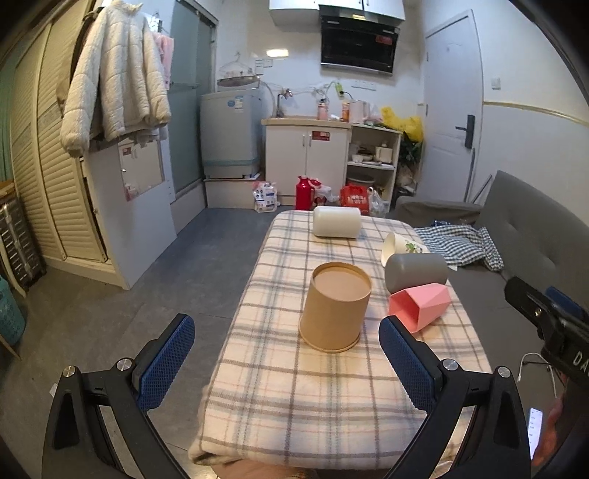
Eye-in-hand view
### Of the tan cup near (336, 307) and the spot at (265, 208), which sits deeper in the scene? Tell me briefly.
Looks like the spot at (265, 208).

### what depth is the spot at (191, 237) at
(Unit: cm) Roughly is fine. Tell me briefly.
Around 153cm.

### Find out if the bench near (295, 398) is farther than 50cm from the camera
no

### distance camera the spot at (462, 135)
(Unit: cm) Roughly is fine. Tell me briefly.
The camera is 111cm from the spot at (462, 135).

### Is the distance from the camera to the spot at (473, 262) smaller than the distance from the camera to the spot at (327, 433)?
no

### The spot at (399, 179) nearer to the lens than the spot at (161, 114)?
no

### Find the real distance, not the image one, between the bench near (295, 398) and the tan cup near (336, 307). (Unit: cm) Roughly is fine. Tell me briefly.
Roughly 11cm.

